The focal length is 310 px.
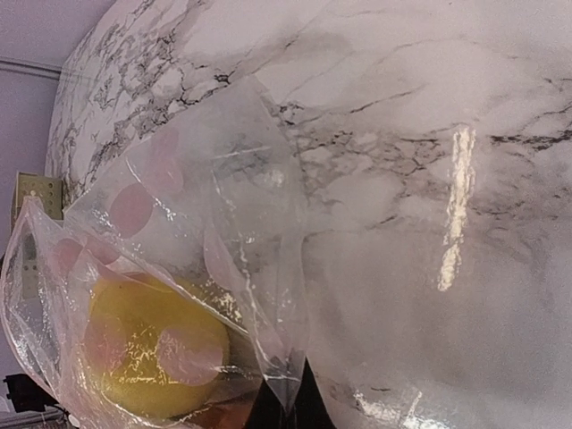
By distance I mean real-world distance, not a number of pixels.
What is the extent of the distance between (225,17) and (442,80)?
0.142 m

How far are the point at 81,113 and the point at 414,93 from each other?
44.4 cm

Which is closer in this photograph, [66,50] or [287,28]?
[287,28]

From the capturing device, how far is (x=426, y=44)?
0.312ft

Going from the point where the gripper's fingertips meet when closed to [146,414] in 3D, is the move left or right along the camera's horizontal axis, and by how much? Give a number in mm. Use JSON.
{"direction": "left", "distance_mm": 54}

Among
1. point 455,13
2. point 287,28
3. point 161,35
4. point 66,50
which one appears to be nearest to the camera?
point 455,13

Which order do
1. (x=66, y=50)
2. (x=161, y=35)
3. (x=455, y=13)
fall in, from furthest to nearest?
1. (x=66, y=50)
2. (x=161, y=35)
3. (x=455, y=13)

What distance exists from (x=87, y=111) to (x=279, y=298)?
15.31 inches

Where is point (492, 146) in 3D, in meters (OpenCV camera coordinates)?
(0.070, -0.022, 0.083)

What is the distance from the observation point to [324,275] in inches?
4.85

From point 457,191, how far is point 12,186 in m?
0.895

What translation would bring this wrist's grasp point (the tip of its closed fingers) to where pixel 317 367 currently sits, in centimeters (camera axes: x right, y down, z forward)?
(1.6, 1.7, 3.0)

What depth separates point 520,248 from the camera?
0.077m

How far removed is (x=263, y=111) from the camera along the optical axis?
0.138 meters

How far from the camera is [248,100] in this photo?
0.475 ft

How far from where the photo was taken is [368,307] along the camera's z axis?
0.111 meters

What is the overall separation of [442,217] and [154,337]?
0.112 m

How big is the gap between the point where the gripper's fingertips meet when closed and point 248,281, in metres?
0.038

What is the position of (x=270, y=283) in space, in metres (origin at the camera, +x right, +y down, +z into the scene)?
(-0.003, 0.028, 0.118)

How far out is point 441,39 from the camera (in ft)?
0.299

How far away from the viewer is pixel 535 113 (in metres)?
0.072

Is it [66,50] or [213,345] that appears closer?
[213,345]

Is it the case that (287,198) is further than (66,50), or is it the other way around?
(66,50)

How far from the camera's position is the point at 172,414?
9.8 centimetres

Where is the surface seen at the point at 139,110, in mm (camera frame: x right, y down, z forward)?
(-118, -87, 234)

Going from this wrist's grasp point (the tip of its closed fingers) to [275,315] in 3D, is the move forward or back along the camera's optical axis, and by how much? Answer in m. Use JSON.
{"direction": "forward", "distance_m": 0.021}
